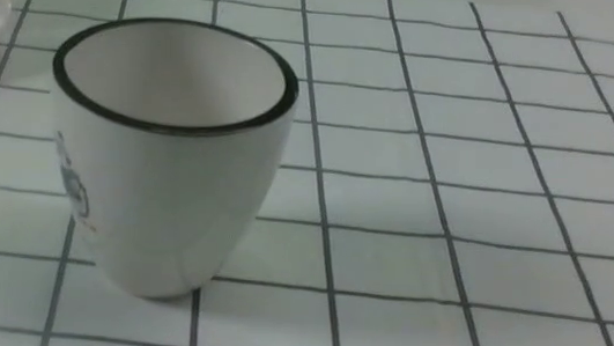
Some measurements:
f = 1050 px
Point (559, 330) and point (378, 95) differ in depth, and the closer of them is point (559, 330).
Depth comparison of point (23, 90) and point (215, 82): the farther is point (23, 90).
The depth of point (198, 335) is 34 cm.
The Euclidean distance from point (564, 237) to point (215, 82) measures 16 cm.
Looking through the camera, point (564, 237) is about 42 cm away.
Point (437, 90) appears at a camera distance of 51 cm.
